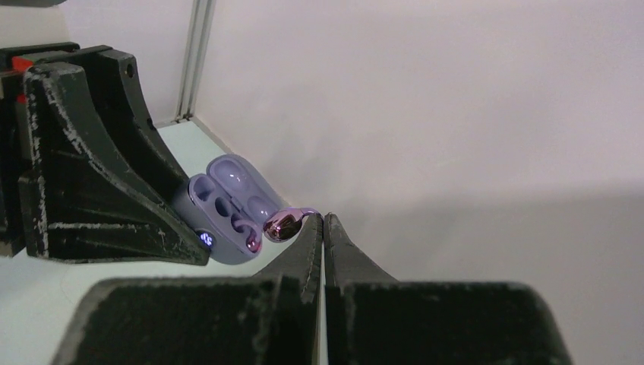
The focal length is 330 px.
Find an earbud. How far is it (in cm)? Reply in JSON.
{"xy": [282, 224], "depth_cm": 14.2}
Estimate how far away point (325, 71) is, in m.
0.595
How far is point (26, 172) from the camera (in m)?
0.150
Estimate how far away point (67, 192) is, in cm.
16.0
